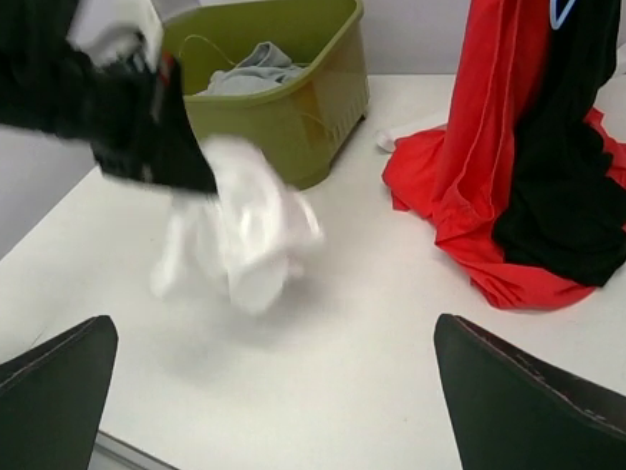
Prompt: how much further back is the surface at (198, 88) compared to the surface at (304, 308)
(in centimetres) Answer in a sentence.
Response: The additional distance from the camera to the surface at (198, 88), beyond the surface at (304, 308), is 38.6 cm.

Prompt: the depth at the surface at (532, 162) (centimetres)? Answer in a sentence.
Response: In camera coordinates, the surface at (532, 162) has a depth of 55.3 cm.

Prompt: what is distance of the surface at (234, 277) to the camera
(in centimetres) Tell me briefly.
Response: The depth of the surface at (234, 277) is 48.8 cm.

